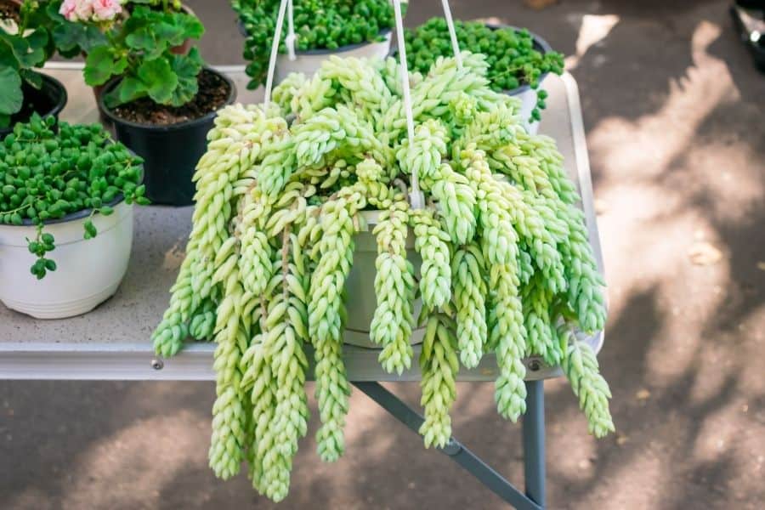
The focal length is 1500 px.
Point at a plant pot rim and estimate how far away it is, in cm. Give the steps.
Location: (321, 49)
Endpoints: (240, 32), (386, 36)
Apparent size = √((386 − 240)² + (36 − 32)²) = 146 px
True size ≈ 16.8 cm
Distance from the camera = focal length × true size ÷ apparent size = 1500 × 16.8 ÷ 146 = 172.6 cm
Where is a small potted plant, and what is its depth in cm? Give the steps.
Location: (501, 53)
Endpoints: (406, 30), (559, 74)
Apparent size = √((559 − 406)² + (74 − 30)²) = 159 px
True size ≈ 18.2 cm
Distance from the camera = focal length × true size ÷ apparent size = 1500 × 18.2 ÷ 159 = 171.7 cm
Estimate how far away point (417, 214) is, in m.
1.37
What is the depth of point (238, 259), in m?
1.40
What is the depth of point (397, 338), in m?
1.35
